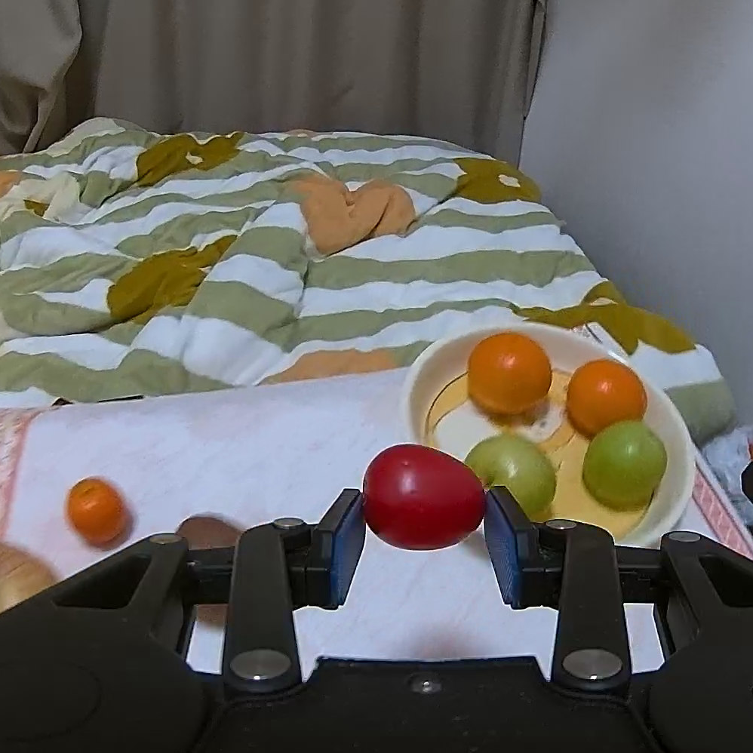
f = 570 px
Someone sharing the camera's viewpoint is told to glance toward the green apple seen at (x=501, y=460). With 12 o'clock straight ahead, should they glance nearer 3 o'clock or 9 o'clock?
=> 3 o'clock.
Should the photographer's focus distance for the green apple be set farther or nearer compared with that for the red cherry tomato seen at (x=425, y=501)?
=> Farther.
If a gripper carried one of them right in front of its camera, which would leave less of the scene visible, the small orange fruit seen at (x=509, y=371) or the red cherry tomato seen at (x=425, y=501)?
=> The small orange fruit.
Is this statement true or false: the small orange fruit seen at (x=509, y=371) is larger than the red cherry tomato seen at (x=425, y=501) in real life?
=> True.
